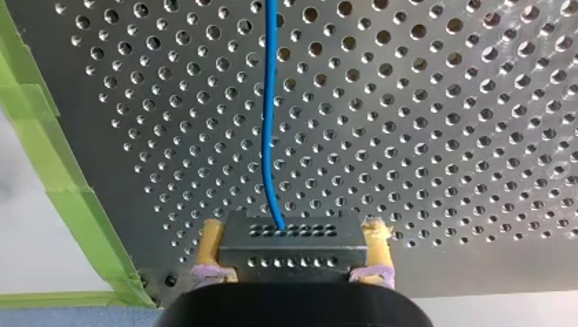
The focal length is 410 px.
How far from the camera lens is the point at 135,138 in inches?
11.97

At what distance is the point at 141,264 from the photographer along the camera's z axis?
1.249 ft

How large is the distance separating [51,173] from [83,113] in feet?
0.217

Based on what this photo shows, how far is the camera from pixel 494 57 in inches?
9.75

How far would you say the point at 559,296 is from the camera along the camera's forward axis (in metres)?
0.353

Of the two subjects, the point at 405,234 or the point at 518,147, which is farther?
the point at 405,234

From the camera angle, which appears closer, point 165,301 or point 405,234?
point 405,234

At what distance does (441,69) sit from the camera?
9.97 inches

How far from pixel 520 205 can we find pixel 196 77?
9.78 inches

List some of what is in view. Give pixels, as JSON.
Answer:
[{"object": "black perforated connector", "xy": [292, 250]}, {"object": "blue cable", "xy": [270, 116]}]

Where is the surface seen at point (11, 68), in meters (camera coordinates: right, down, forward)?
(-0.181, -0.062, 0.273)

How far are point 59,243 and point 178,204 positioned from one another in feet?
0.408

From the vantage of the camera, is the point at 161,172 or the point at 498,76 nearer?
the point at 498,76

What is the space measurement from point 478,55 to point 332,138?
0.102m

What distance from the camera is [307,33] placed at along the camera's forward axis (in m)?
0.250

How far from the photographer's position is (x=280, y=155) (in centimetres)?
30.0

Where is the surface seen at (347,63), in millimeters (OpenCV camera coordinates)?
(36, -62, 258)

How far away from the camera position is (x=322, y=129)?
0.285m
